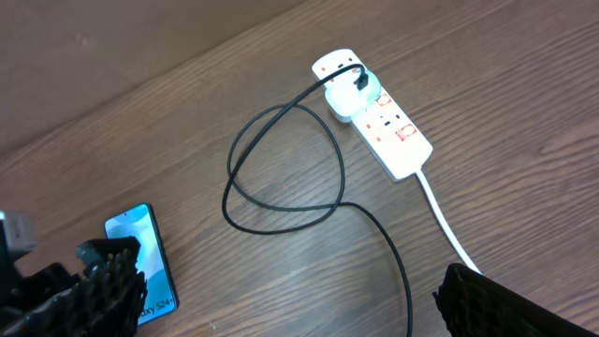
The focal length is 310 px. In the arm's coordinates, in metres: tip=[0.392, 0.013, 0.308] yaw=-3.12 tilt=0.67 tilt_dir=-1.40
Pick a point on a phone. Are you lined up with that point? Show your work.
Phone: pixel (134, 223)
Where the gripper would land if it went straight down: (326, 249)
Gap right in the picture ≈ -0.277 m
Gap up in the picture ≈ 0.034 m
Picture right, in the arm's axes = (cos(yaw), sin(yaw)) = (cos(-3.12), sin(-3.12)) = (-1.000, -0.022)
Picture up, in the arm's axes = (-sin(yaw), cos(yaw)) = (0.022, -1.000)
Move = gap right × picture right + gap up × picture up = -0.277 × (-1.000, -0.022) + 0.034 × (0.022, -1.000) = (0.278, -0.028) m
Target = tip + move = (0.392, 0.013) + (0.278, -0.028) = (0.670, -0.015) m
Distance to move = √(0.278² + (-0.028)²) = 0.279 m
Lined up (within 0.02 m)? 0.279 ≥ 0.02, so no
